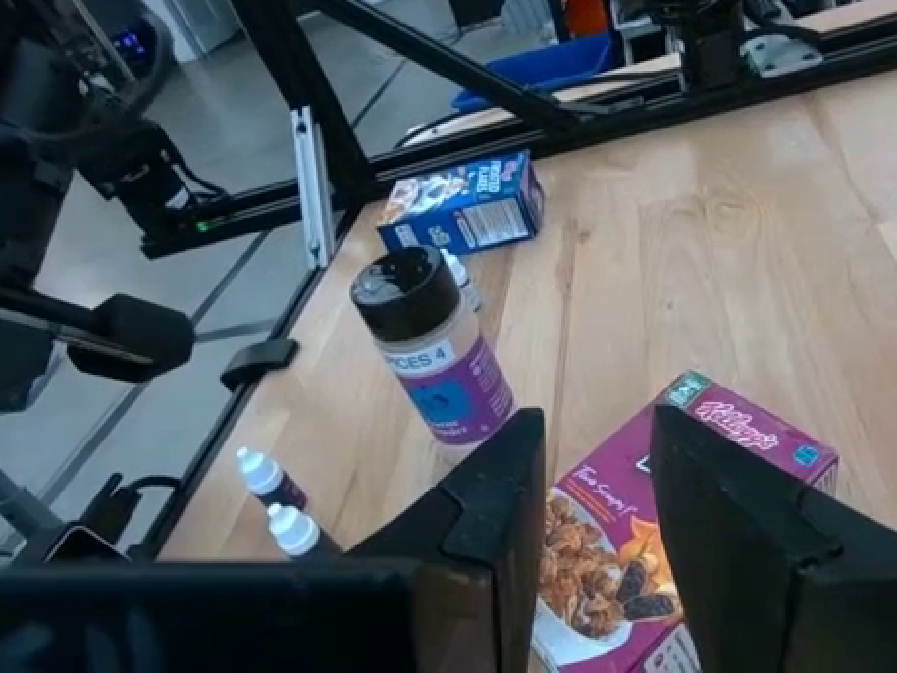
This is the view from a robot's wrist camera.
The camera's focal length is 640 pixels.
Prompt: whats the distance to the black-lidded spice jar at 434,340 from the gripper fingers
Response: About 176mm.

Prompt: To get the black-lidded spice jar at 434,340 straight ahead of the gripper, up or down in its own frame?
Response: Down.

